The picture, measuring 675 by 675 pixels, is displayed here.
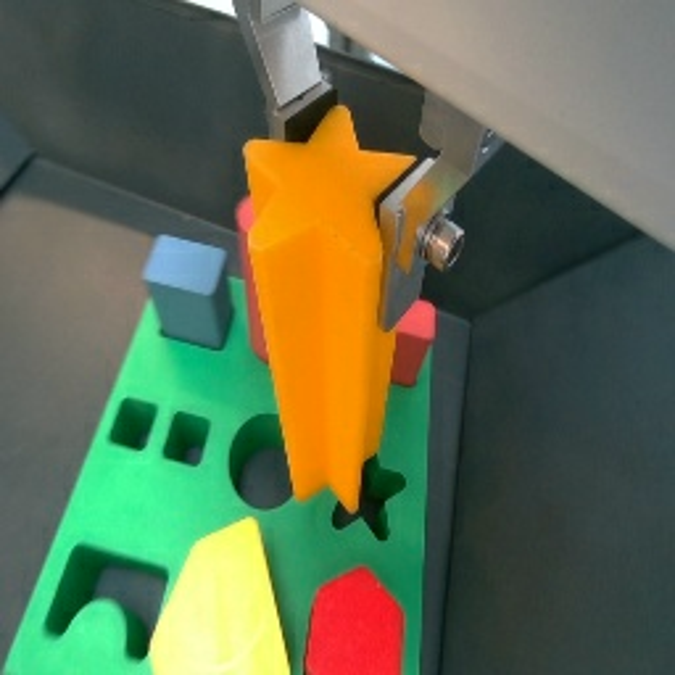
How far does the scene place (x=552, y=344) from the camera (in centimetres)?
33.3

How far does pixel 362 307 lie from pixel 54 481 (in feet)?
1.002

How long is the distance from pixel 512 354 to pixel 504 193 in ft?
0.338

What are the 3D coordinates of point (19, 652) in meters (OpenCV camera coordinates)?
(-0.172, 0.132, 0.227)

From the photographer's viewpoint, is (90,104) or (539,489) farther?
(90,104)

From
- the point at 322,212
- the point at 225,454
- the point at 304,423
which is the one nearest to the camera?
the point at 322,212

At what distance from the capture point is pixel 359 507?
29.6 centimetres

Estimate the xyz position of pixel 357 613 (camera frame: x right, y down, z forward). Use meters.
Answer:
(0.014, 0.103, 0.204)

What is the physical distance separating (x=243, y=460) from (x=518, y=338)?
9.69 inches

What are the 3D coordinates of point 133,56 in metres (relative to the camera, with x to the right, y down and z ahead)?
(-0.178, -0.191, 0.368)

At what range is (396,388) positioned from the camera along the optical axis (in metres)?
0.316

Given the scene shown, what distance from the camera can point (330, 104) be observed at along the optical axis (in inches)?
5.83

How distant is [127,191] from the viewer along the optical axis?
0.444 m

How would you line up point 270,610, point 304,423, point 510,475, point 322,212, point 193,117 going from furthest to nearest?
point 193,117 → point 510,475 → point 270,610 → point 304,423 → point 322,212

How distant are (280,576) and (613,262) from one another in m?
0.310

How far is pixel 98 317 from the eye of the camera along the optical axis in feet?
1.234

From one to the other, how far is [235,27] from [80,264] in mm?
226

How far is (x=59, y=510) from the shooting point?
12.05 inches

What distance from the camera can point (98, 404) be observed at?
0.342 m

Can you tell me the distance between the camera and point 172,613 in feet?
0.648

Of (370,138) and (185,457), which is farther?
(370,138)

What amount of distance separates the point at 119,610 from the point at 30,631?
4.7cm
